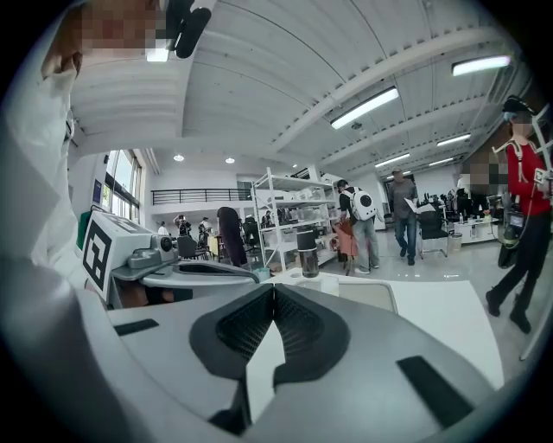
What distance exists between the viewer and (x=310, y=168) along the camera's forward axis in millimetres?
3755

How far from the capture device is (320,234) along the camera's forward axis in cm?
304.3

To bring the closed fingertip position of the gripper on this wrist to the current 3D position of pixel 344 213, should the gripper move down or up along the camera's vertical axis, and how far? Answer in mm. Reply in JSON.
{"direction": "up", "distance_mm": 162}

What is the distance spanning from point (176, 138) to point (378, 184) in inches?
273.20

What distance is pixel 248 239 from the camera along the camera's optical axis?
410.0 centimetres

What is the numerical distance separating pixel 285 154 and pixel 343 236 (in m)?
2.42

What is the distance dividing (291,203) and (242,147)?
1.57m

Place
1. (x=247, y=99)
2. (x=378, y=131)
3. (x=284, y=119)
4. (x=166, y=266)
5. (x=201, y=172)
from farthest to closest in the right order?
(x=201, y=172)
(x=378, y=131)
(x=284, y=119)
(x=247, y=99)
(x=166, y=266)

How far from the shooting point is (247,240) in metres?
4.09

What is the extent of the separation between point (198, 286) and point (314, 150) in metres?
4.09

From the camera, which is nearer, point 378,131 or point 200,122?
point 200,122

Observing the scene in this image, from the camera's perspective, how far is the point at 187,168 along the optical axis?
261.61 inches

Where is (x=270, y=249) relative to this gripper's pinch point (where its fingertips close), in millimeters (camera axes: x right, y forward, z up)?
(-96, 2310, -513)

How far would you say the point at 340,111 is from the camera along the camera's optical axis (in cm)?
192.2

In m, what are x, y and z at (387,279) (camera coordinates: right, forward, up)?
(1.710, 1.526, -0.908)

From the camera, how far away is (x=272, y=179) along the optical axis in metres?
2.26

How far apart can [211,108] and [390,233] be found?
253.68 inches

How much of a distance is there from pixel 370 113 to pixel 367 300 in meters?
3.38

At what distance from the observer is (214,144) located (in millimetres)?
2205

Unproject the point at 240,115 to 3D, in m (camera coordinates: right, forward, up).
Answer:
(-0.603, 1.871, 1.804)

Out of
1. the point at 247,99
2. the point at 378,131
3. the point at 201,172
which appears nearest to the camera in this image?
the point at 247,99

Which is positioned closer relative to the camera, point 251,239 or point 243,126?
point 243,126

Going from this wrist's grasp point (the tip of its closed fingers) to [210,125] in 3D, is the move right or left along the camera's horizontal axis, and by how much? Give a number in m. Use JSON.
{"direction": "left", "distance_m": 1.167}

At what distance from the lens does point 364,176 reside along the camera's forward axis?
518.0cm

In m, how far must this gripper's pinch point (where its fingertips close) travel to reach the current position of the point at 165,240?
0.14

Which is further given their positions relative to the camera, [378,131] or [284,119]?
[378,131]

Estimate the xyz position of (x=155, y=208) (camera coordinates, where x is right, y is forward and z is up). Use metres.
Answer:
(-6.655, 5.694, 0.588)
